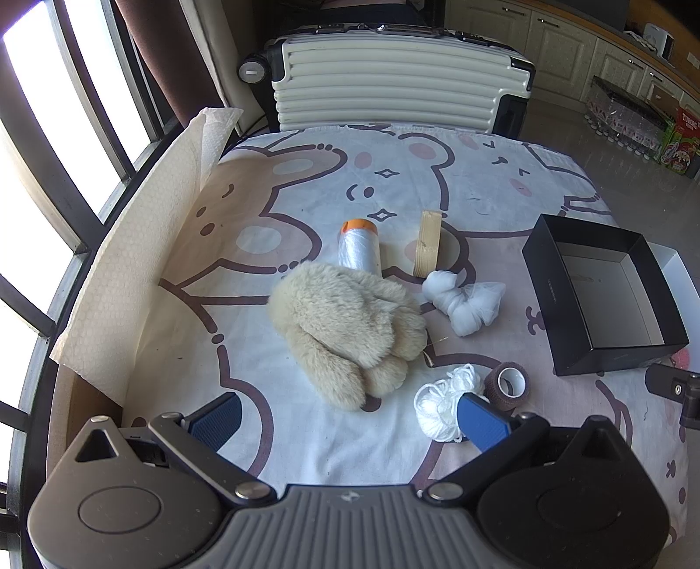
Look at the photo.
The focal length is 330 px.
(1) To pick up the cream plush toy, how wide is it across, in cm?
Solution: Best guess: 11.5 centimeters.
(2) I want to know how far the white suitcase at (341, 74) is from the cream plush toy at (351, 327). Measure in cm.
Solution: Around 46.9 centimeters.
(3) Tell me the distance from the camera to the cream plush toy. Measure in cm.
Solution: The camera is 26.6 centimeters from the cream plush toy.
